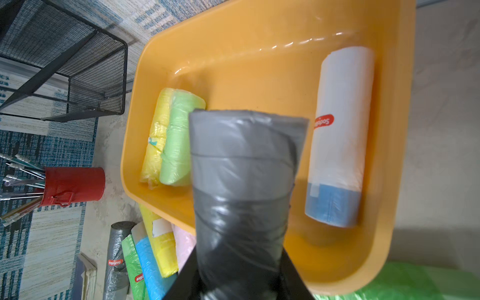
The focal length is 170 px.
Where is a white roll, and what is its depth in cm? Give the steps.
Pixel: (340, 131)
Endpoints: (331, 224), (348, 47)
Size in pixels = √((348 - 331)² + (224 - 47)²) = 178 px
Physical size ≈ 14.5 cm
Distance from the camera = focal length · physical size / size in pixels = 170 · 14.5 / 178 = 13.8 cm
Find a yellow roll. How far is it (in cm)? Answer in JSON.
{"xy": [162, 243], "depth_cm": 26.3}
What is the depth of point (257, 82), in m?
0.246
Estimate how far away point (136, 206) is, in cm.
38.6
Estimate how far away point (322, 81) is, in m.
0.169
